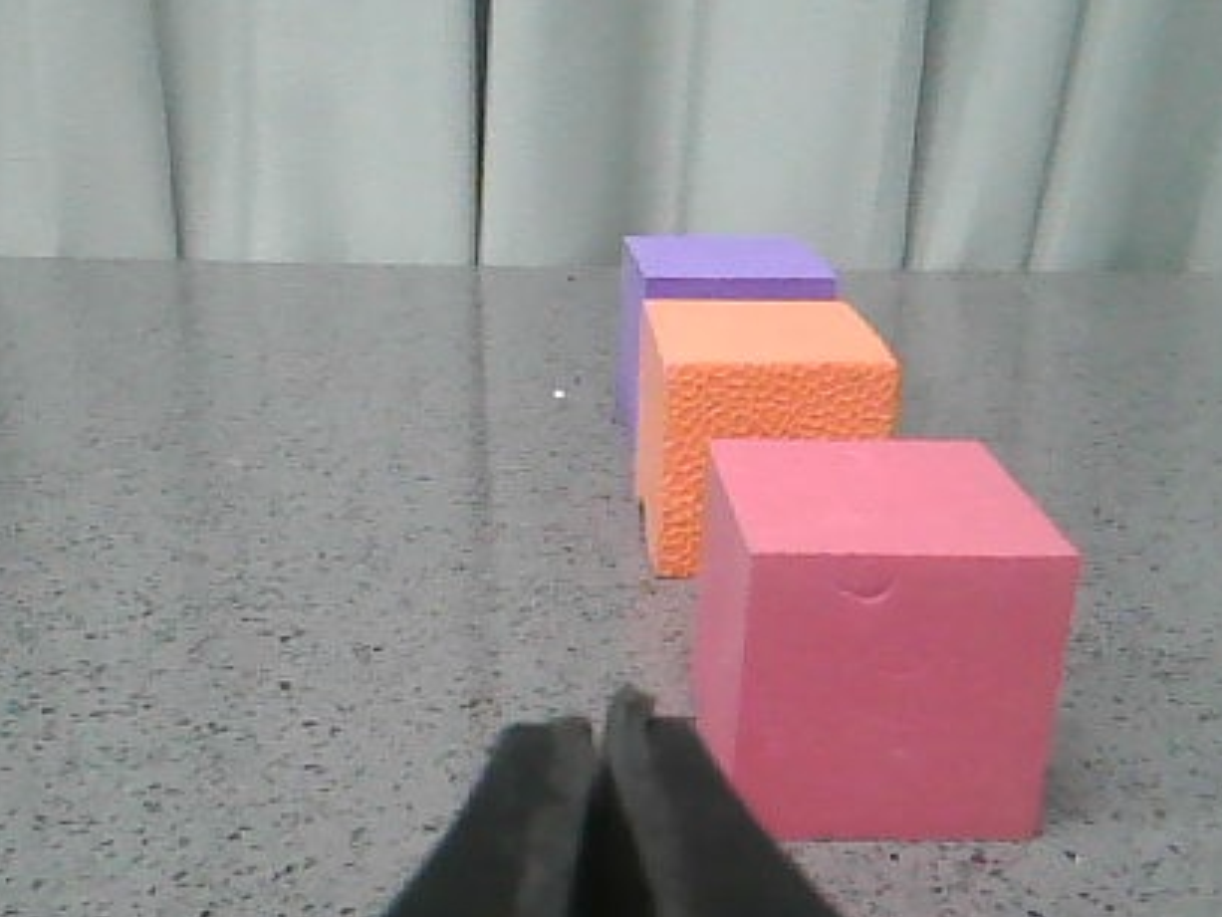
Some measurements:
Operator: If this photo were flipped upside down, would the purple cube at [667, 267] appear below the pinkish-red cube at [885, 586]?
1. no 2. yes
Robot: 2
Operator: After turning the printed photo 360 degrees, which side of the pinkish-red cube at [885, 586] is the purple cube at [667, 267] on, left or right?
1. right 2. left
Robot: 2
Operator: To shove the pinkish-red cube at [885, 586] toward the middle of the image, which side of it do you press on, right or left?
1. right 2. left
Robot: 1
Operator: If a printer prints this photo starting from its bottom edge, which of the purple cube at [667, 267] or the pinkish-red cube at [885, 586] gets printed first?
1. the purple cube 2. the pinkish-red cube
Robot: 2
